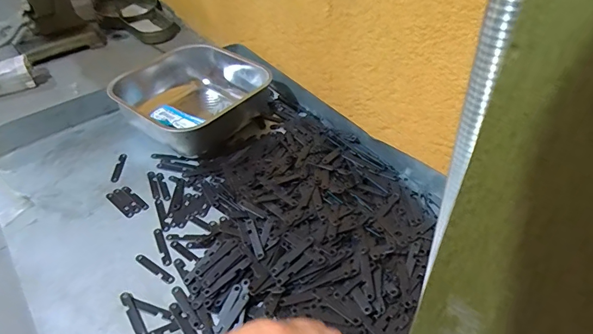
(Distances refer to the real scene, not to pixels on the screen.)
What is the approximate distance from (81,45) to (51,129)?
197.4cm

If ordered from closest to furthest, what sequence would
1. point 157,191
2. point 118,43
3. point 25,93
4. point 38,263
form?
1. point 38,263
2. point 157,191
3. point 25,93
4. point 118,43

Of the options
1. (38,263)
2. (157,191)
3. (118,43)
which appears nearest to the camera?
(38,263)

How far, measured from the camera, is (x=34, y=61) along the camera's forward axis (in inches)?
85.65

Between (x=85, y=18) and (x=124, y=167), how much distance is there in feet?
7.477

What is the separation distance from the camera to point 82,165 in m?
0.528

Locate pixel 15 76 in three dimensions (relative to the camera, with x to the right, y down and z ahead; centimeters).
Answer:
(-129.5, -41.8, 194.5)

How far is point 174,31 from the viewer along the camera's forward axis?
246.6 cm

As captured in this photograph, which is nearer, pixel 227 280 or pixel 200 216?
pixel 227 280

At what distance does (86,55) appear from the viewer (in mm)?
2304

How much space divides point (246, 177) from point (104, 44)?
2.201m

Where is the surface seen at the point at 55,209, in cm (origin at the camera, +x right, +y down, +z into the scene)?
(-27.4, 4.8, 47.9)

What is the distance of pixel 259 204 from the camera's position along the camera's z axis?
0.450 m

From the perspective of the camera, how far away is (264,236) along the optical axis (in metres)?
0.422

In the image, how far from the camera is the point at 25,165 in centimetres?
52.7

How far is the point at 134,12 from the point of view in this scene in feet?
8.313

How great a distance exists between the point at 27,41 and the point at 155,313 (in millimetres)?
2293

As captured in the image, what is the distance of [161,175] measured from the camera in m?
0.517

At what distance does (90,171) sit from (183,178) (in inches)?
4.59

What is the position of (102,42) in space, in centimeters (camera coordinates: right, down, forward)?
(-106.1, -68.3, 230.8)

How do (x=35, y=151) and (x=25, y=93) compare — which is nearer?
(x=35, y=151)

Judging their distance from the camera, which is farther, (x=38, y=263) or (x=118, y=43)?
(x=118, y=43)

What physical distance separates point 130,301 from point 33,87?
2.135 m
